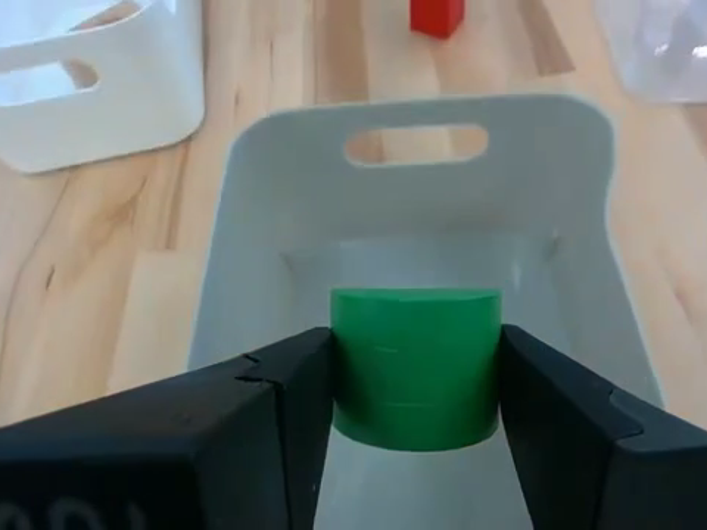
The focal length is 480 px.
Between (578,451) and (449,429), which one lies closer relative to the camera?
(578,451)

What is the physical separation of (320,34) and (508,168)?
0.21 meters

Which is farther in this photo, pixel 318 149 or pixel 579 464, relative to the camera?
pixel 318 149

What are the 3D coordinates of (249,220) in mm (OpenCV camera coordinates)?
(-39, -17, 184)

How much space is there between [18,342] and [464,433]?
234mm

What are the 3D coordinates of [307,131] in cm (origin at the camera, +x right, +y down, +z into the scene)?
(-1.8, -5.2, 18.8)

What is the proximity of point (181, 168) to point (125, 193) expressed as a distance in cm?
3.5

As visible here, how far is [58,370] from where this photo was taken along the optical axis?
0.23m

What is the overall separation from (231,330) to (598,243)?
0.448 feet

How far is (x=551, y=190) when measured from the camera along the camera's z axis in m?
0.20

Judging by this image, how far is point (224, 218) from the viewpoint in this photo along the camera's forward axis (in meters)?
0.16

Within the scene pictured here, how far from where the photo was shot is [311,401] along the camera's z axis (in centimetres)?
8.1

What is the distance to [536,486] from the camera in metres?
0.08

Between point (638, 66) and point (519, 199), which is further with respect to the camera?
point (638, 66)

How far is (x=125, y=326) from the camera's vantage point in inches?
9.27

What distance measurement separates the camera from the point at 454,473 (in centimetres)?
18.4

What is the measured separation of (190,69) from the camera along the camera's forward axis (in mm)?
289
